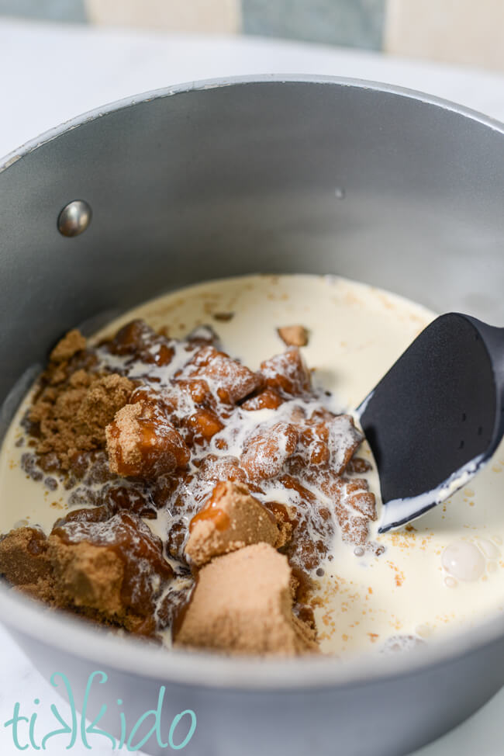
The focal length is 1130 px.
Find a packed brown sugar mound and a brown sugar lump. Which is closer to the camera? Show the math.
Packed brown sugar mound: pixel (74, 404), depth ≈ 51.2 cm
Brown sugar lump: pixel (245, 607), depth ≈ 39.2 cm
Depths: 39.2 < 51.2
Answer: brown sugar lump
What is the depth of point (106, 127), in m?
0.491
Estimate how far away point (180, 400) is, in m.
0.505
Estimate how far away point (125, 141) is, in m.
0.502
